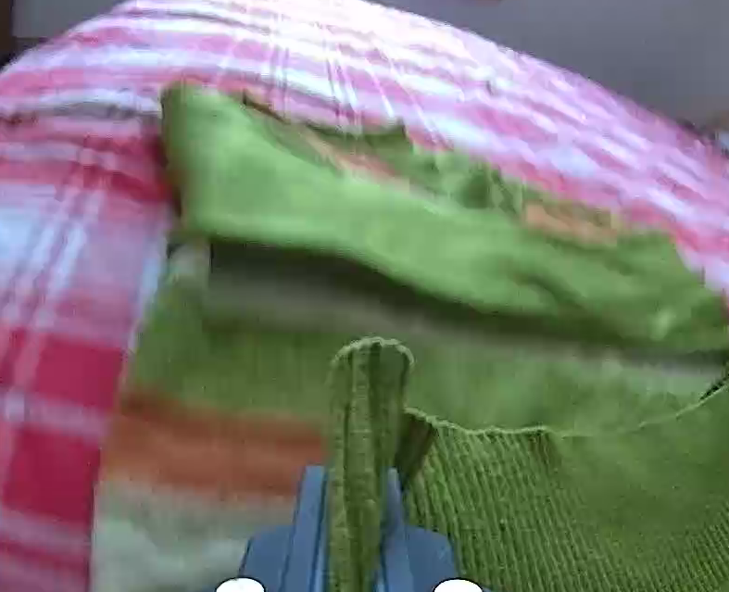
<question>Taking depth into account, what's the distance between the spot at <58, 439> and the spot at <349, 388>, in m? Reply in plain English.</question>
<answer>Straight-line distance, the spot at <58, 439> to the spot at <349, 388>: 0.104 m.</answer>
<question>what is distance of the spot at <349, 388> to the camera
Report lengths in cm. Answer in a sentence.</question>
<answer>From the lens, the spot at <349, 388> is about 12.2 cm away.</answer>
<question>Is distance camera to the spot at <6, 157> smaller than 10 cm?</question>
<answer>no</answer>
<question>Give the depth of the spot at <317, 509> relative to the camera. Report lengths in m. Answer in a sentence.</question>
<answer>The spot at <317, 509> appears at a camera distance of 0.097 m.</answer>
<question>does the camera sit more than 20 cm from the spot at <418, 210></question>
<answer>yes</answer>
